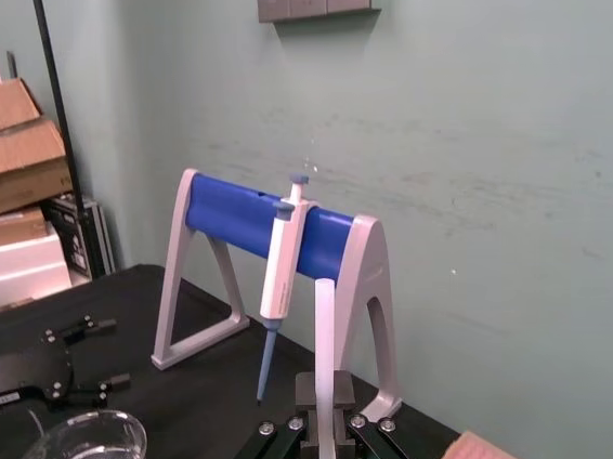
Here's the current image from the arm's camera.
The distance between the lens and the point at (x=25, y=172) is 1.60 m.
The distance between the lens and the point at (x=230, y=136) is 1.04 m.
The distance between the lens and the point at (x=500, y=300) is 0.71 m.
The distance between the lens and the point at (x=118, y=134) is 1.43 m.
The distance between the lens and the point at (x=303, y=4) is 0.75 m.
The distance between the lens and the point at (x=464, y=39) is 0.63 m.
